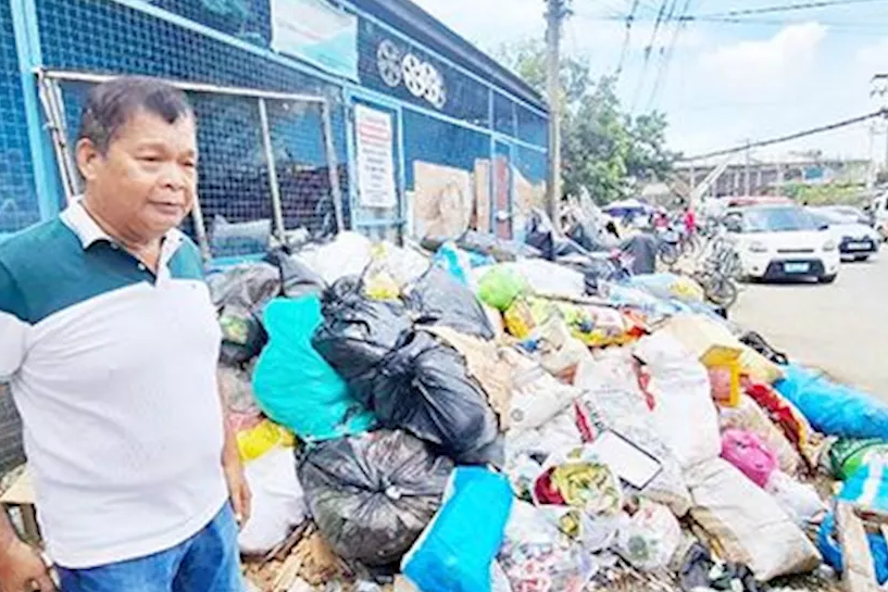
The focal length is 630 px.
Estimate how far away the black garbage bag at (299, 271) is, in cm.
325.6
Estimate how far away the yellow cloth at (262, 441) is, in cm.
256.4
